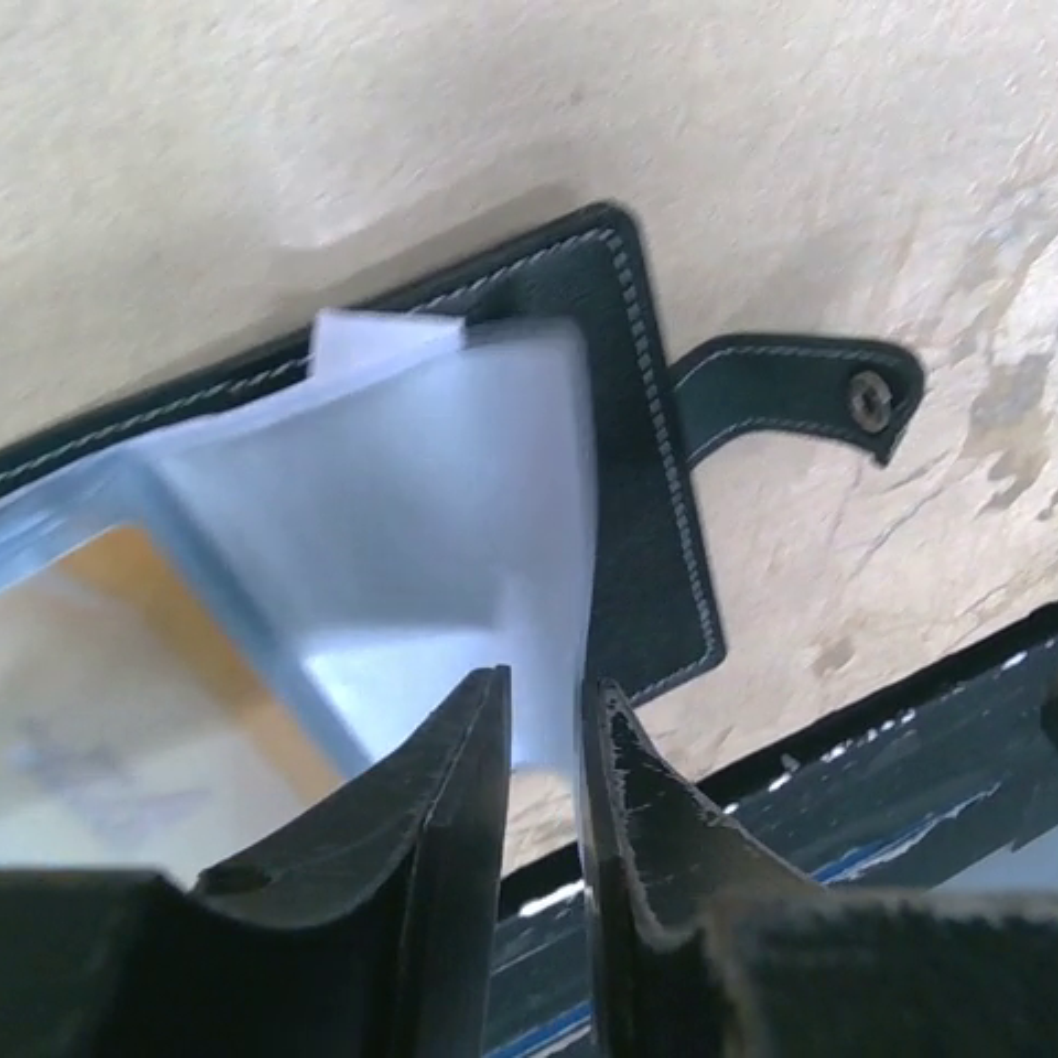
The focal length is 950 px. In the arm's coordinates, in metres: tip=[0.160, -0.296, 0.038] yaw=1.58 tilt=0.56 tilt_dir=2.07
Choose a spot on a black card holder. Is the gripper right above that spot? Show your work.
Black card holder: pixel (823, 386)
Going straight down, the gripper lands at: (496, 628)
Gap right in the picture ~ 0.058 m
Gap up in the picture ~ 0.035 m
Picture right, in the arm's axes = (cos(yaw), sin(yaw)) = (cos(1.58), sin(1.58)) = (-0.009, 1.000)
Picture up, in the arm's axes = (-sin(yaw), cos(yaw)) = (-1.000, -0.009)
Move = gap right * picture right + gap up * picture up = 0.058 * (-0.009, 1.000) + 0.035 * (-1.000, -0.009) = (-0.036, 0.058) m
Target = tip + move = (0.160, -0.296) + (-0.036, 0.058) = (0.124, -0.238) m
Length of the move = sqrt((-0.036)**2 + 0.058**2) = 0.068 m
Lined up (within 0.02 m)? 0.068 >= 0.02, so no
